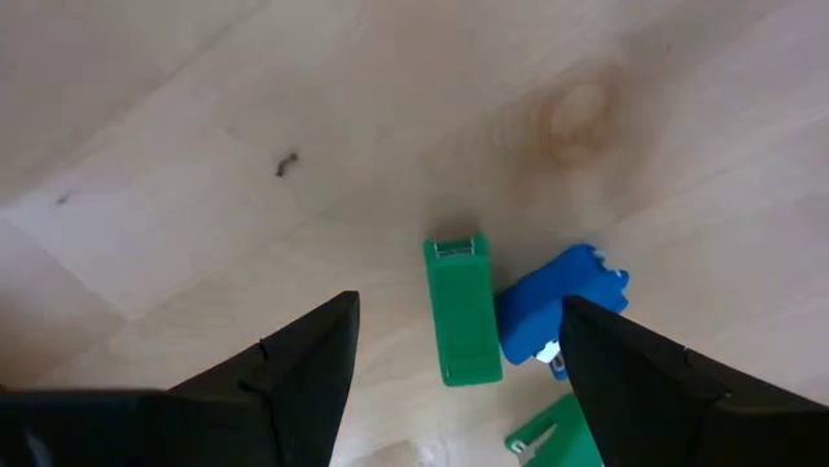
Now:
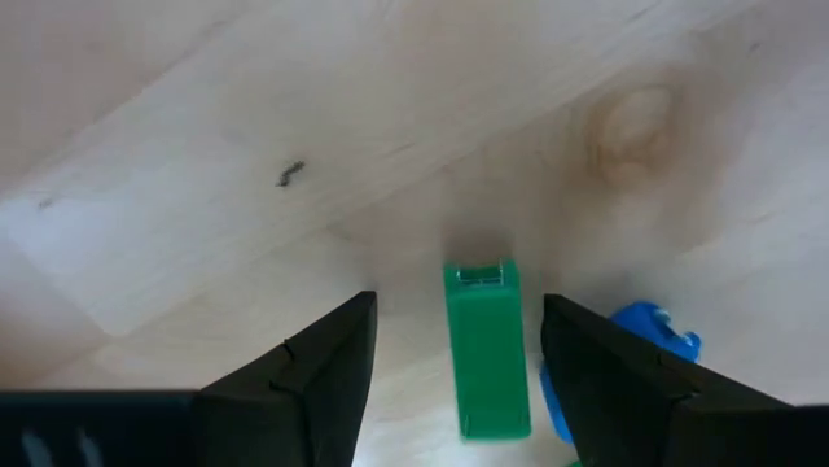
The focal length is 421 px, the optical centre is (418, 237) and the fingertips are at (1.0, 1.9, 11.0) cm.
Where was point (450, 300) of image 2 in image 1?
[429, 269]
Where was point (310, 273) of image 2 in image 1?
[306, 254]
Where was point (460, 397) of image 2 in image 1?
[443, 348]
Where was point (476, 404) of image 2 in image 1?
[455, 355]
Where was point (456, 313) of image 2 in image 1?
[435, 279]
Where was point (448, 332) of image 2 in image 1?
[429, 295]
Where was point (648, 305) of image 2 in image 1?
[587, 247]
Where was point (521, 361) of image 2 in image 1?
[491, 314]
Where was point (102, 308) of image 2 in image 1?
[117, 295]
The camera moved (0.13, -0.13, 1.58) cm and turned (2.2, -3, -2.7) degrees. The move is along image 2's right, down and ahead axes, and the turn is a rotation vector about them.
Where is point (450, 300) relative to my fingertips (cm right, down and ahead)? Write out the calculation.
Same point in image 1: (429, 269)
Lens distortion: small
Without the rotation = (429, 269) rotated by (-2.2, 3, 2.7) degrees = (449, 286)
Disparity in y = 286 − 300 = -14 px
Pixels from centre = 286 − 237 = 49 px
Depth = (focal length × move down − pixels from centre × move ahead) / disparity = (421 × (-0.13) − 49 × 1.58) / (-14) = (-54.73 − 77.42) / (-14) = -132.15 / (-14) = 9.4 cm
Right of the camera = (x − centre x) × depth / focal length = (450 − 418) × 9.4 / 421 = 0.7 cm
Down from the camera = (y − centre y) × depth / focal length = (300 − 237) × 9.4 / 421 = 1.4 cm
Offset = (right, down, depth) − fingertips = (0.7, 1.4, 9.4) − (1.0, 1.9, 11.0) = (-0.3, -0.5, -1.6) cm
Between the fingers? yes
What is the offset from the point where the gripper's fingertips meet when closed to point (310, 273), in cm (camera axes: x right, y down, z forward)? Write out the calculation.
Same point in image 1: (306, 254)
Lens distortion: small
Without the rotation = (306, 254) rotated by (-2.2, 3, 2.7) degrees = (328, 265)
Disparity in x = 328 − 310 = 18 px
Pixels from centre = 328 − 418 = -90 px
Depth = (focal length × move right − pixels from centre × move ahead) / disparity = (421 × 0.13 − (-90) × 1.58) / 18 = (54.73 − (-142.2)) / 18 = 196.93 / 18 = 10.9 cm
Right of the camera = (x − centre x) × depth / focal length = (310 − 418) × 10.9 / 421 = -2.8 cm
Down from the camera = (y − centre y) × depth / focal length = (273 − 237) × 10.9 / 421 = 0.9 cm
Offset = (right, down, depth) − fingertips = (-2.8, 0.9, 10.9) − (1.0, 1.9, 11.0) = (-3.8, -1.0, -0.1) cm
Between the fingers? maybe
